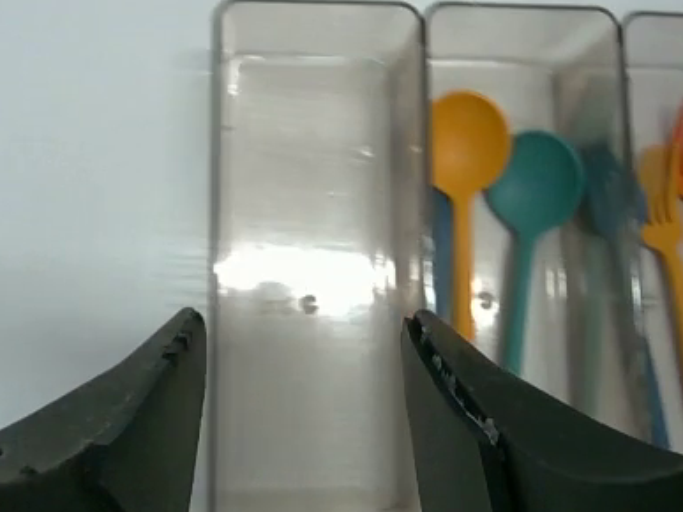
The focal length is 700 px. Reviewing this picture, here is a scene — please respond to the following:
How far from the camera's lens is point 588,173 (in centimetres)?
30.0

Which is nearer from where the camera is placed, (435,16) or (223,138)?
(435,16)

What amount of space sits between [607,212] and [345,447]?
14.9cm

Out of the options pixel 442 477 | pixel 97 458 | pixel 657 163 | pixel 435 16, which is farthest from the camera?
pixel 657 163

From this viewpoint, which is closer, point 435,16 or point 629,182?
point 435,16

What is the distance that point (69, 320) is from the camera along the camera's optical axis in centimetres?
28.8

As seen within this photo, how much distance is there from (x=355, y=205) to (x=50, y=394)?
15.1 centimetres

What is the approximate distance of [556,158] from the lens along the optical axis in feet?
0.97

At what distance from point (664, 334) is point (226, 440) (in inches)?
7.82

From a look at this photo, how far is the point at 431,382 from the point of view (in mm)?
115

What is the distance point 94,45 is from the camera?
295 millimetres

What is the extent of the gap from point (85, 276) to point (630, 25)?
0.27m

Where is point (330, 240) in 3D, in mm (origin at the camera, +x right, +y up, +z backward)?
(-5, 7, -303)

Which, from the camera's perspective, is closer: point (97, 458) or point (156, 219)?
point (97, 458)

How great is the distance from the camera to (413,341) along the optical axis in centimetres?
13.3

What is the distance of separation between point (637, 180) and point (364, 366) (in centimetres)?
14.6

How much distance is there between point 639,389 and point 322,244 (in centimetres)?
15.1

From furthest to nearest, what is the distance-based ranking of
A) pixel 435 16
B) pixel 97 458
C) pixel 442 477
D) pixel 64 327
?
pixel 64 327
pixel 435 16
pixel 442 477
pixel 97 458

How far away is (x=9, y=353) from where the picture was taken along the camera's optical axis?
0.28 m

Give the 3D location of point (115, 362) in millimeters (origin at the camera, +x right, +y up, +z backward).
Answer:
(-95, -44, -289)

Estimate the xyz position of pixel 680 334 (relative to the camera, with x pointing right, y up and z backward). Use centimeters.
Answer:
(15.0, -3.5, -31.5)

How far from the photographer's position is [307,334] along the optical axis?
0.981 feet

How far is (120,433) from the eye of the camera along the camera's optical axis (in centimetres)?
8.2
